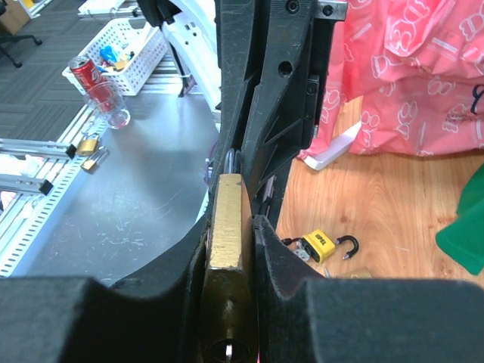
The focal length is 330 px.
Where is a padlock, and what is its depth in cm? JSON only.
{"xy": [318, 246], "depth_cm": 52.6}
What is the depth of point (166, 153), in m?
0.747
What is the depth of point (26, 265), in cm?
62.7
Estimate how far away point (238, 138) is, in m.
0.184
